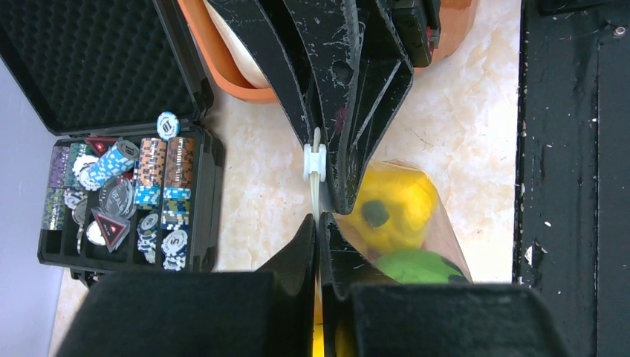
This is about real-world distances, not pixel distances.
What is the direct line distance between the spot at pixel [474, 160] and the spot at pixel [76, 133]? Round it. 0.60 m
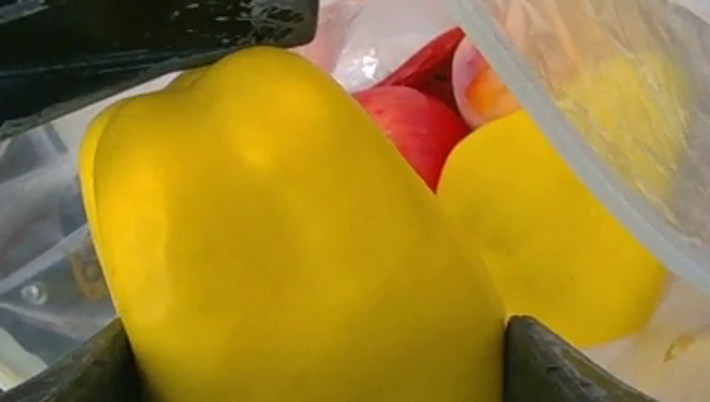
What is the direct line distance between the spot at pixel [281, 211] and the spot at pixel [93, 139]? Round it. 0.03 m
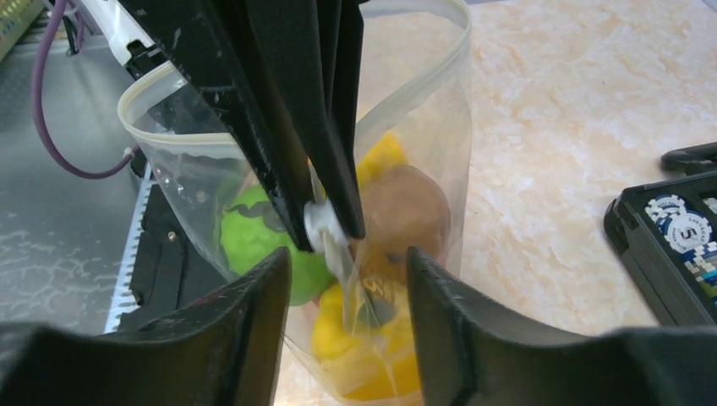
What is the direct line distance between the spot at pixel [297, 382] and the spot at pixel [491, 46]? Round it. 0.51 m
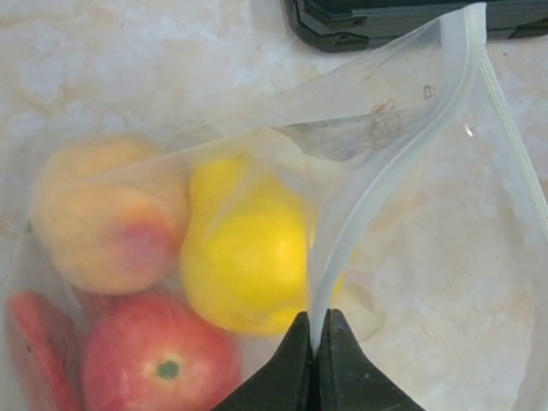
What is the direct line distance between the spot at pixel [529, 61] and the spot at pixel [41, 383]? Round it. 0.39 m
